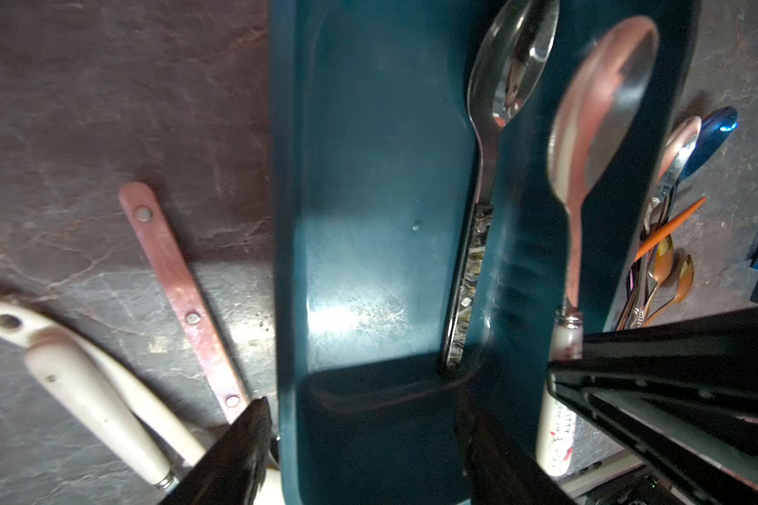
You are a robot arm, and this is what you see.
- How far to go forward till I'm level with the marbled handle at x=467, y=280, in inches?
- 3.4 inches
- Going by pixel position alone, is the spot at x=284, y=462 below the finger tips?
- yes
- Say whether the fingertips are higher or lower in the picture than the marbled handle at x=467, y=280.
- lower
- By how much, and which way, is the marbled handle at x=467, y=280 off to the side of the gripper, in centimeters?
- right: 6.3 centimeters
